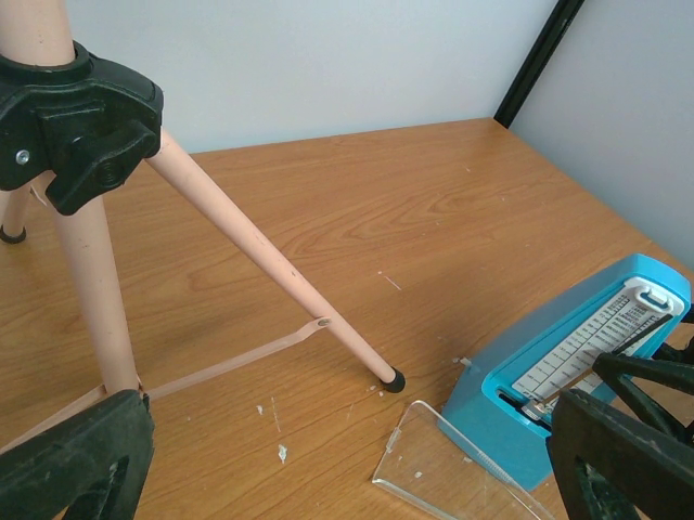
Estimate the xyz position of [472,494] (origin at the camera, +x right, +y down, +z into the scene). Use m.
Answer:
(0.103, 0.187, 0.336)

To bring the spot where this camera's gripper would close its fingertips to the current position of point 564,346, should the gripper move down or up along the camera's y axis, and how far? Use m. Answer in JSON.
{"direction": "down", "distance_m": 0.024}

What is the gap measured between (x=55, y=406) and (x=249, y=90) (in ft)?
1.31

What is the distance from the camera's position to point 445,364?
41.6cm

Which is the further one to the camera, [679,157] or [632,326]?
[679,157]

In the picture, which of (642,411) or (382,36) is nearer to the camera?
(642,411)

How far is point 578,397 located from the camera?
0.09 m

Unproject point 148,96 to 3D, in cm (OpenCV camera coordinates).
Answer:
(-6.5, -5.4, 13.9)

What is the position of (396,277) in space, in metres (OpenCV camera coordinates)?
(0.059, 0.019, 0.478)

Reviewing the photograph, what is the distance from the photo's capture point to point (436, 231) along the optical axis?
555 mm

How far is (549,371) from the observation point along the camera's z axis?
30.7 cm

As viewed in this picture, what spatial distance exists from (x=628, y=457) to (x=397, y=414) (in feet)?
1.03

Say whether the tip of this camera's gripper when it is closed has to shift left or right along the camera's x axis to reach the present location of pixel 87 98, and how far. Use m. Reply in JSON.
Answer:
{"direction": "left", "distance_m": 0.079}

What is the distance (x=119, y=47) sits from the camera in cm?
41.2

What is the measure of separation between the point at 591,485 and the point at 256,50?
0.53 meters

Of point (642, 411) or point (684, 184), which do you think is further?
point (684, 184)

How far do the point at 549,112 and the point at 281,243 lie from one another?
2.110 ft

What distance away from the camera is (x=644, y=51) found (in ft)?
2.21

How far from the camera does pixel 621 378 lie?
271 millimetres

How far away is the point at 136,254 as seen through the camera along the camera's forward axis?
1.346 feet

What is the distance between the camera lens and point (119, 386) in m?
0.25

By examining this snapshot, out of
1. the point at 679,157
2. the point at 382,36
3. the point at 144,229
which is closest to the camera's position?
the point at 144,229

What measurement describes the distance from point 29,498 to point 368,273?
41.9 cm

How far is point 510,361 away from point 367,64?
1.507 feet

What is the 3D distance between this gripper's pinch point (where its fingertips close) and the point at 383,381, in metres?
0.28

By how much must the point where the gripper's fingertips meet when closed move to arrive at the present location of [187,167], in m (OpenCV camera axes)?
(-0.061, -0.071, 0.067)

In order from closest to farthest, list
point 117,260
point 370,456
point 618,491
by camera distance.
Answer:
point 618,491 → point 370,456 → point 117,260
